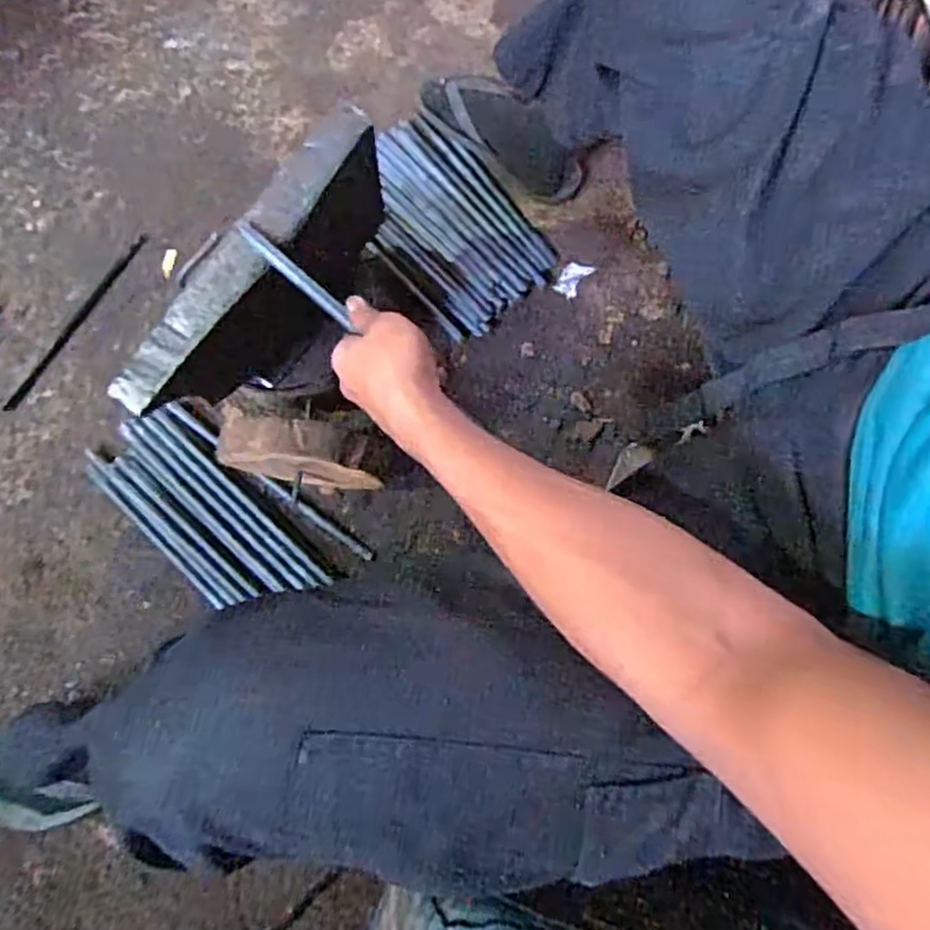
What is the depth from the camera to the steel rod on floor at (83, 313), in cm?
93.4
